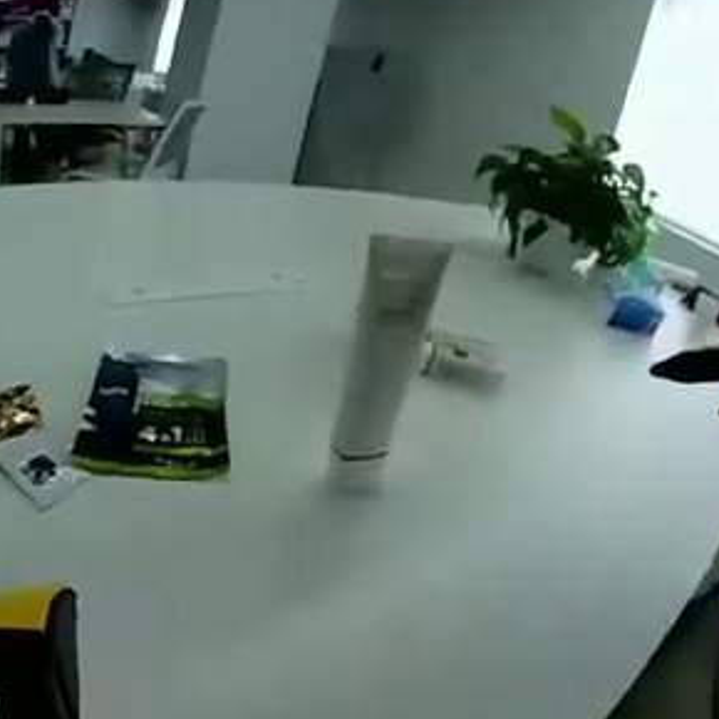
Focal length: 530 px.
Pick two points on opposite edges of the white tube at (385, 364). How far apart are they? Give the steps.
Real span: about 4.3 cm
Endpoints: (350, 357), (415, 370)
Apparent span = sqrt((415 - 350)^2 + (370 - 357)^2) = 66 px
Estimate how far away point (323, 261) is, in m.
0.798
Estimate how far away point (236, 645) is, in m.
0.239
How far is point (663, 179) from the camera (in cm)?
224.5
